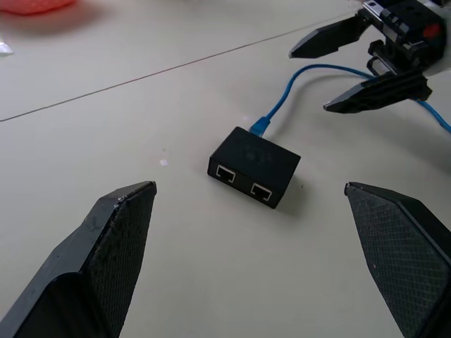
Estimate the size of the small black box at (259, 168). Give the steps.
Actual size ≈ 5.9 cm
Edge pixels: (218, 148), (288, 183)
Size in the image = sqrt((288 - 218)^2 + (183 - 148)^2) = 78 px
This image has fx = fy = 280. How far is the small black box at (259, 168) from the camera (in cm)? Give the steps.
Depth = focal length * actual size / size in the image = 280 * 5.9 / 78 = 21.2 cm
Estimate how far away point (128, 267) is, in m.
0.075
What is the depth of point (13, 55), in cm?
27.6
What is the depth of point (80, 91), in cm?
25.5
